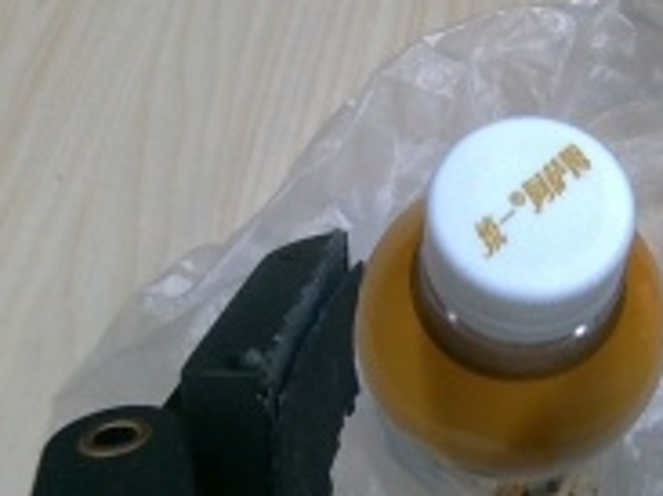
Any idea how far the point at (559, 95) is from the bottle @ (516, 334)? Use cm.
About 19.1 cm
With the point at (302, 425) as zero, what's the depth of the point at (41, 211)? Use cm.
About 24.2 cm
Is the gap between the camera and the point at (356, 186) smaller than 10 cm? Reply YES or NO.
NO
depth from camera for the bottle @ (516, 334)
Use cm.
About 11.2 cm
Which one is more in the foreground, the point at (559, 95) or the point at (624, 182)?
The point at (624, 182)
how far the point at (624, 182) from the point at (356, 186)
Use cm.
About 16.7 cm
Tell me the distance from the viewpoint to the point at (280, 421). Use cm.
About 7.2 cm
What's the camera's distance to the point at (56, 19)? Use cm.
About 36.0 cm
